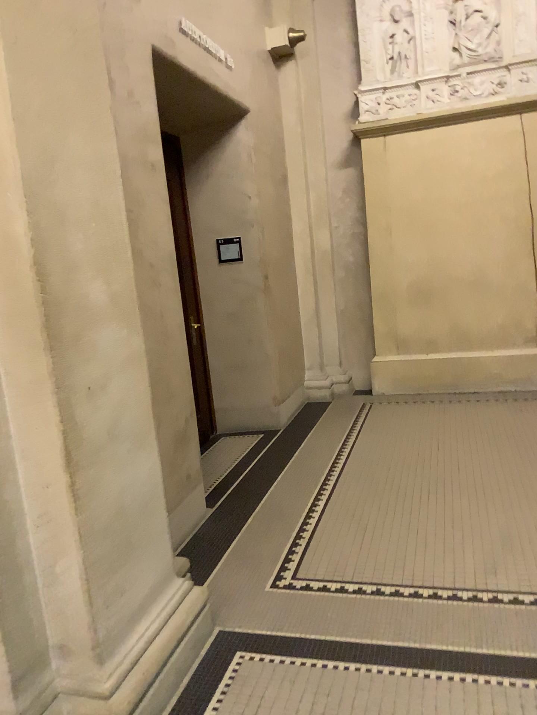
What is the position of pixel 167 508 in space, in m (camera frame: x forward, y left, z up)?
(3.07, 0.53, -0.79)

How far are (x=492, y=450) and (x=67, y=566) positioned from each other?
126 inches

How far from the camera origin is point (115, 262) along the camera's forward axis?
2059 mm

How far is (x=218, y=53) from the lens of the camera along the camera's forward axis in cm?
422

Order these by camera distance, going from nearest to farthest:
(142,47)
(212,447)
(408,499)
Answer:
(142,47)
(408,499)
(212,447)

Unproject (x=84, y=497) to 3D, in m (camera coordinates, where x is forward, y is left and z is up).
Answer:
(1.83, 0.57, -0.44)

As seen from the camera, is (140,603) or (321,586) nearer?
(140,603)

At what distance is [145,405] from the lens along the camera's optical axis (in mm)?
2232

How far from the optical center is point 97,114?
2.01 metres

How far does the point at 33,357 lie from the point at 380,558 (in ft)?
6.35

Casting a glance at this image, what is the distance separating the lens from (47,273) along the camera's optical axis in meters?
1.71

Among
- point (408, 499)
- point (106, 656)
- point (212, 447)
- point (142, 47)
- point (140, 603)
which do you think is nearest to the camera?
point (106, 656)

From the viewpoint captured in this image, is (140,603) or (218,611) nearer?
(140,603)

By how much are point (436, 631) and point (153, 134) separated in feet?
9.04

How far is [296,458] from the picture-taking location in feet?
14.5

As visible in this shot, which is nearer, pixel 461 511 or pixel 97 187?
pixel 97 187

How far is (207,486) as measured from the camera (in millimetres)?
3928

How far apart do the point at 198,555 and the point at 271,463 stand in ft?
4.51

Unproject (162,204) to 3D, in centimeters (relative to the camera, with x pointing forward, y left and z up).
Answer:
(332, 60, 85)

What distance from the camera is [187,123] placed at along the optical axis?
181 inches

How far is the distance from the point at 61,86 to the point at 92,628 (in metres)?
1.67

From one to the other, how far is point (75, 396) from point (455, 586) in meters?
1.82

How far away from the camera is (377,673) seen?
212 cm
